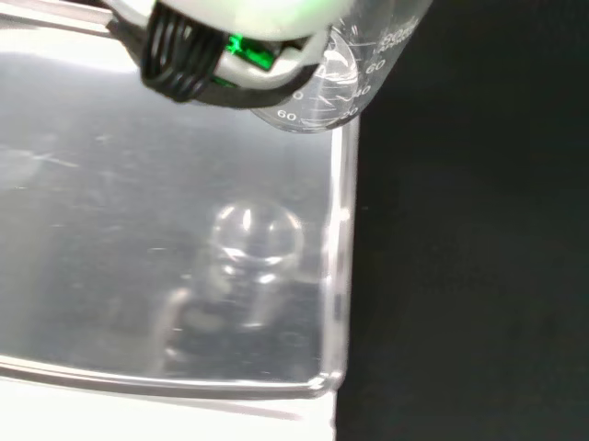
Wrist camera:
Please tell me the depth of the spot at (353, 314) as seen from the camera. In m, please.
Looks like 0.300 metres.
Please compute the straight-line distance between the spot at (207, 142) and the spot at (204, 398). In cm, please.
Around 11.0 centimetres.
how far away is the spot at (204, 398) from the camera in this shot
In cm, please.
Approximately 20.7 centimetres.
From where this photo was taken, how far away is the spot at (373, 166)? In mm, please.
The spot at (373, 166) sits about 340 millimetres away.
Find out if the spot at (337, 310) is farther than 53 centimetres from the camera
no
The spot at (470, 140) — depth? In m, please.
0.360 metres or so.
